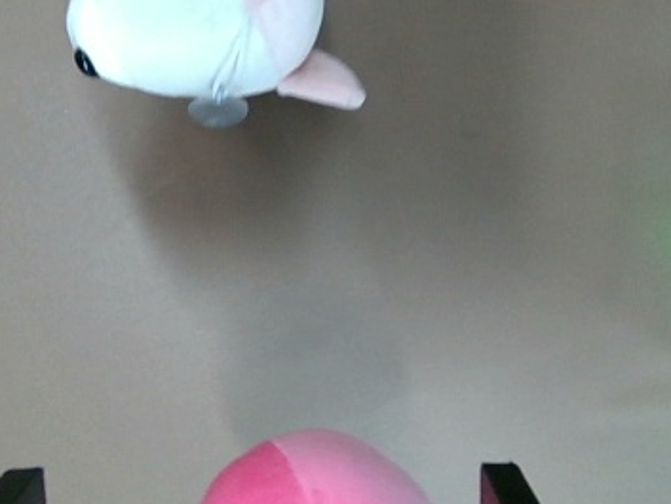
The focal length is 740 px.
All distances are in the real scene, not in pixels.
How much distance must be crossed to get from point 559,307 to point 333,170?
30.0 centimetres

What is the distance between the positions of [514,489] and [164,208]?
423mm

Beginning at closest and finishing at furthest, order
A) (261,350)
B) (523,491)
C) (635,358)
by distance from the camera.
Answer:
1. (523,491)
2. (261,350)
3. (635,358)

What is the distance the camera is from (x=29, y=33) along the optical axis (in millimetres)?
426

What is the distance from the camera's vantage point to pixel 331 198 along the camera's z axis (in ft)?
1.84

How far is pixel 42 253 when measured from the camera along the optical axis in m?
0.52

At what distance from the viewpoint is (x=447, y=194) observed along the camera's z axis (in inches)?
23.35

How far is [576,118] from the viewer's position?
1.920 feet

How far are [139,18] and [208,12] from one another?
0.092 feet

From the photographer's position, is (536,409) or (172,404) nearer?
(172,404)

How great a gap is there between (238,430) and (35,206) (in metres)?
0.30

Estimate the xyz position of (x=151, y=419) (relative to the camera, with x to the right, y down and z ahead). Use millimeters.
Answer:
(-162, 147, 651)

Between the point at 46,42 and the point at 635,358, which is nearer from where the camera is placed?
the point at 46,42

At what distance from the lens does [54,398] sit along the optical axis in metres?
0.60

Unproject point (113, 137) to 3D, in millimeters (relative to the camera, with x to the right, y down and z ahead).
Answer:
(-148, -76, 480)

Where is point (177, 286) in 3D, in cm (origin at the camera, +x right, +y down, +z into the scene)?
(-12.3, 2.6, 57.1)

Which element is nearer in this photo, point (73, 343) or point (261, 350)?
point (73, 343)

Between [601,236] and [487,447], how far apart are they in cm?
28.6

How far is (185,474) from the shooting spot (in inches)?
27.92

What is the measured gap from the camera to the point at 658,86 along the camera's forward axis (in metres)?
0.59

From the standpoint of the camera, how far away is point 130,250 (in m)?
0.54

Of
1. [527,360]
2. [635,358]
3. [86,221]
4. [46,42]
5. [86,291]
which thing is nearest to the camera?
[46,42]

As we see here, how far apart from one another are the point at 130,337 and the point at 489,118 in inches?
13.01
